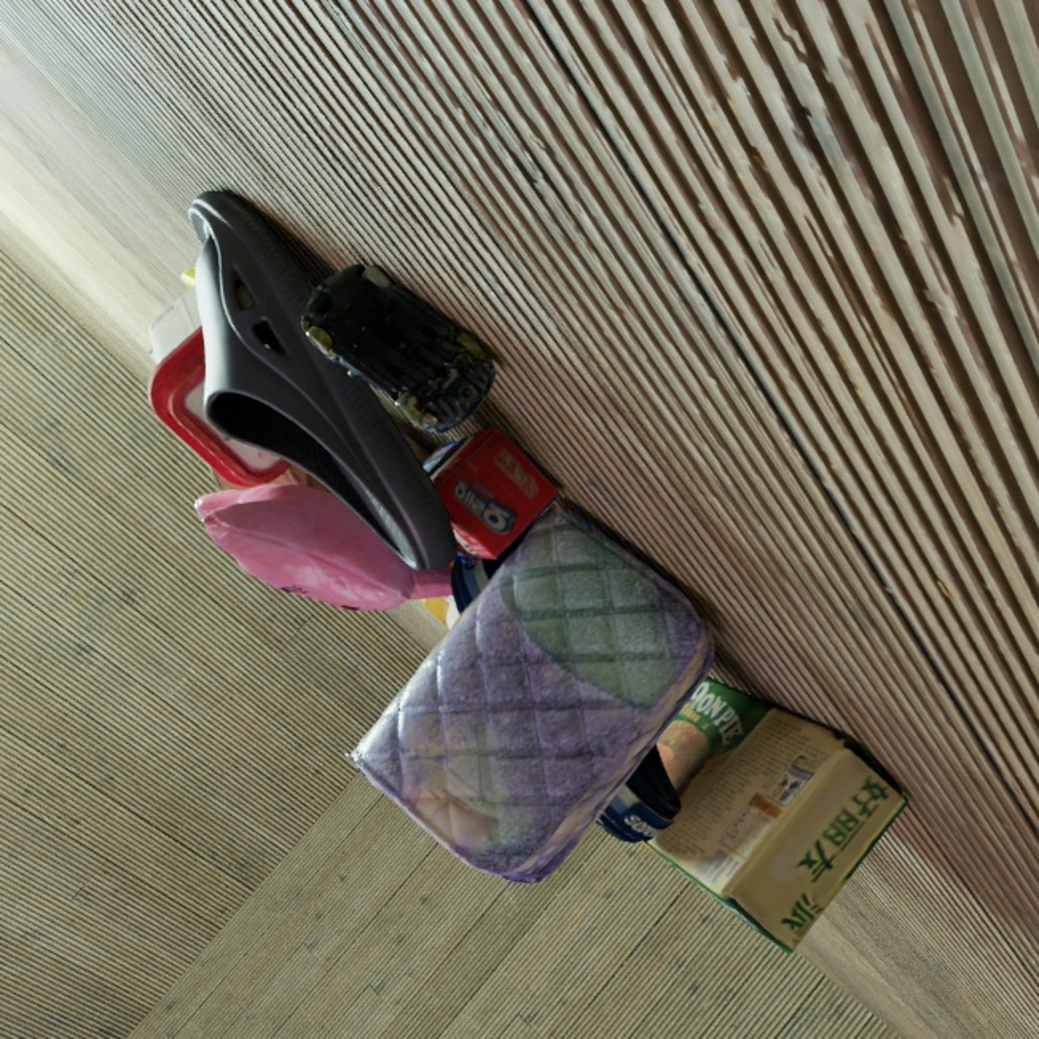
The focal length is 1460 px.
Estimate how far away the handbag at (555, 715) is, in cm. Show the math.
Edge pixels: (654, 568), (438, 844)
Actual size ≈ 19.8 cm
Size in pixels = √((654 − 438)² + (844 − 568)²) = 350 px
Depth = focal length × actual size / size in pixels = 1460 × 19.8 / 350 = 82.6 cm
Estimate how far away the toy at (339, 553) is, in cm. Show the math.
Edge pixels: (195, 508), (449, 584)
Actual size ≈ 17.7 cm
Size in pixels = √((449 − 195)² + (584 − 508)²) = 265 px
Depth = focal length × actual size / size in pixels = 1460 × 17.7 / 265 = 97.5 cm
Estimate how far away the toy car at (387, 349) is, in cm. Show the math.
Edge pixels: (318, 284), (480, 405)
Actual size ≈ 9.7 cm
Size in pixels = √((480 − 318)² + (405 − 284)²) = 202 px
Depth = focal length × actual size / size in pixels = 1460 × 9.7 / 202 = 70.1 cm
